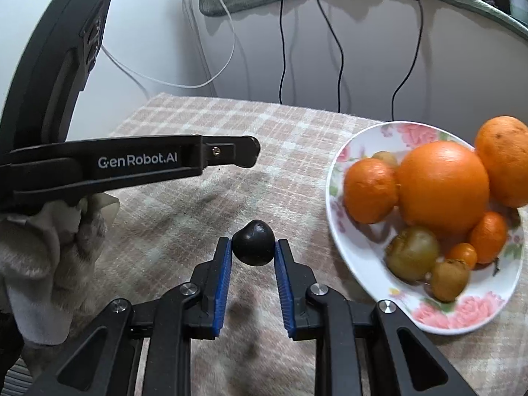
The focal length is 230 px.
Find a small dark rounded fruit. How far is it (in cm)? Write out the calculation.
Position in the image: (253, 242)
Edges: (242, 228), (268, 262)
Size in pixels = sqrt((268 - 242)^2 + (262 - 228)^2) = 43 px
Real size: about 2.3 cm
Depth = focal length * real size / size in pixels = 230 * 2.3 / 43 = 12.3 cm
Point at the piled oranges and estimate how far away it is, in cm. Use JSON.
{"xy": [441, 184], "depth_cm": 9.5}
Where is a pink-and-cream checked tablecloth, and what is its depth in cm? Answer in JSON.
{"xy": [248, 120], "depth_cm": 26.5}
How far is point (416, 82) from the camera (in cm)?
29.6
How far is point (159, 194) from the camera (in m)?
0.215
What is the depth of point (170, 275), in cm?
15.5
